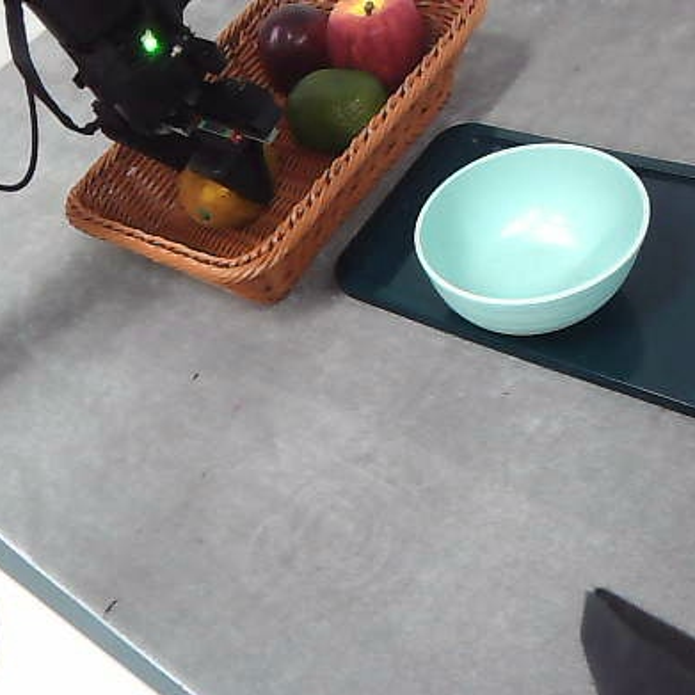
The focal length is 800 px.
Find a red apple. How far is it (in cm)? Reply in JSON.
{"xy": [375, 32], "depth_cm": 54.9}
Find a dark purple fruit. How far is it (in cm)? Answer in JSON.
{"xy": [292, 36], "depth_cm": 58.9}
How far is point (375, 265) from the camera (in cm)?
52.7
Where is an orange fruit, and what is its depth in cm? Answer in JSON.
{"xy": [212, 198], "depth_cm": 53.7}
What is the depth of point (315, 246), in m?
0.535
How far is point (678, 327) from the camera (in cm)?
43.4
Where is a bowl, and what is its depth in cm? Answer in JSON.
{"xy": [530, 231], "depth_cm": 48.6}
